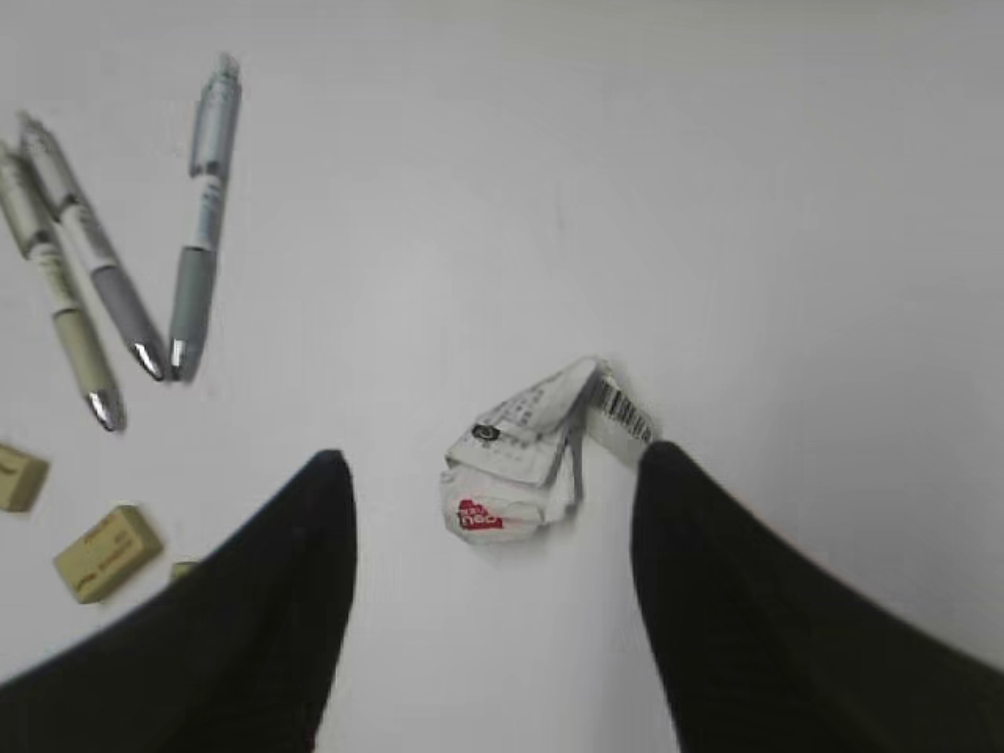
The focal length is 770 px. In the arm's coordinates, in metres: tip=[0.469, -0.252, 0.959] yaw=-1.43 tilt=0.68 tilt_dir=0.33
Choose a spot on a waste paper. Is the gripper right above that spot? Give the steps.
Waste paper: pixel (534, 446)
Going straight down, the gripper lands at: (556, 524)
Gap right in the picture: about -0.006 m
Gap up in the picture: about 0.026 m
Picture right, in the arm's axes = (cos(yaw), sin(yaw)) = (cos(-1.43), sin(-1.43)) = (0.140, -0.990)
Picture up, in the arm's axes = (-sin(yaw), cos(yaw)) = (0.990, 0.140)
Move = gap right * picture right + gap up * picture up = -0.006 * (0.140, -0.990) + 0.026 * (0.990, 0.140) = (0.025, 0.010) m
New position = tip + move = (0.469, -0.252) + (0.025, 0.010) = (0.494, -0.242) m
Length of the move = sqrt(0.025^2 + 0.010^2) = 0.027 m
Lined up (within 0.02 m)? 0.027 >= 0.02, so no
